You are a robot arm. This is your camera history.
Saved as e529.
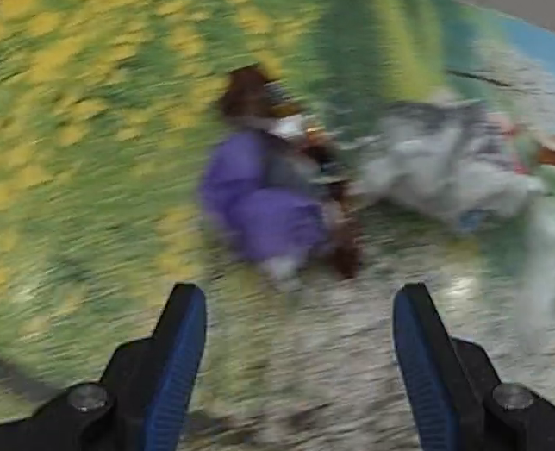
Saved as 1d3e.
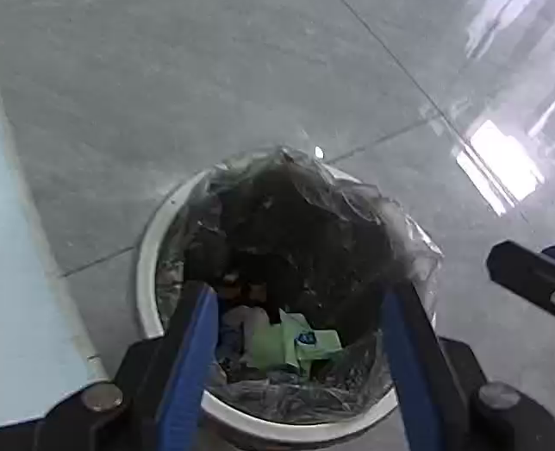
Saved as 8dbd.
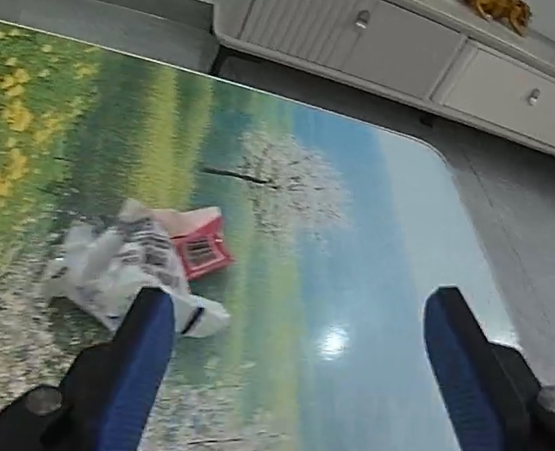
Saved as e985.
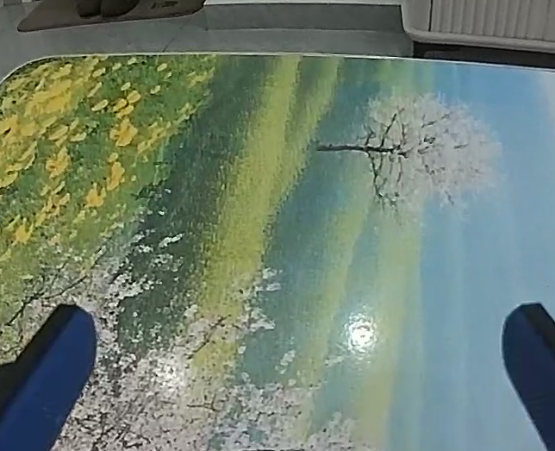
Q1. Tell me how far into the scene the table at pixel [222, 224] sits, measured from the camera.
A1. 0.305 meters

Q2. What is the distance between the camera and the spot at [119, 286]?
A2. 0.277 meters

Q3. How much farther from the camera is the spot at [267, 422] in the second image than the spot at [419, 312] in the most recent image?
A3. 0.108 meters

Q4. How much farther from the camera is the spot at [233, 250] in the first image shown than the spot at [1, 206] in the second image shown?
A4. 0.042 meters

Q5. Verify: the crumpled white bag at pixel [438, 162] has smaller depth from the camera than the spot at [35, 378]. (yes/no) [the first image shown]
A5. No

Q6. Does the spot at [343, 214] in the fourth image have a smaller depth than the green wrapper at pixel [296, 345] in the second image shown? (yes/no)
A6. Yes

